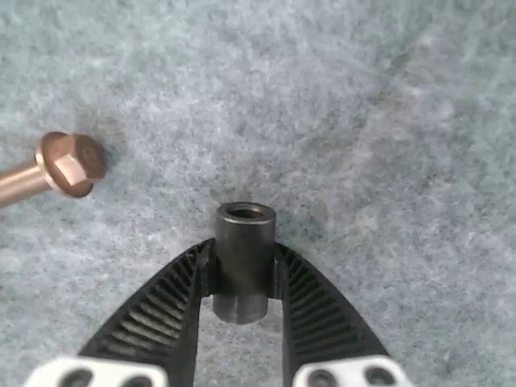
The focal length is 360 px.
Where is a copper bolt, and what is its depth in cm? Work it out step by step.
Location: (68, 161)
Opposite edges: (46, 134), (53, 189)
Span in the image = √((53 − 46)² + (189 − 134)²) = 55 px
Real span ≈ 1.5 cm
Distance from the camera = focal length × real span ÷ span in the image = 360 × 1.5 ÷ 55 = 9.8 cm
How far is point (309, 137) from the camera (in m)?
0.114
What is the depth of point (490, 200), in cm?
12.1
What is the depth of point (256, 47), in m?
0.107
